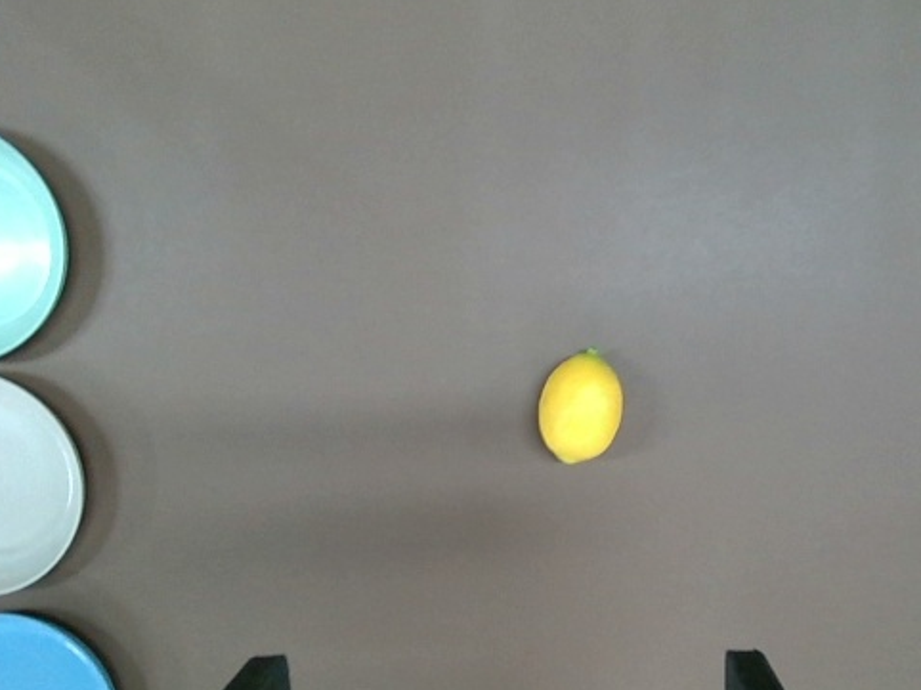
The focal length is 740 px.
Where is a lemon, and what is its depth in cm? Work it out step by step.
Pixel: (581, 396)
Opposite edges: (580, 352), (580, 461)
Span in the image = 461 − 352 = 109 px
Physical span ≈ 8.6 cm
Depth = focal length × physical span / span in the image = 740 × 8.6 / 109 = 58.4 cm
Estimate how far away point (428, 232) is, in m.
0.62
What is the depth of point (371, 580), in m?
0.66
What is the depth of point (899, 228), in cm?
59.9
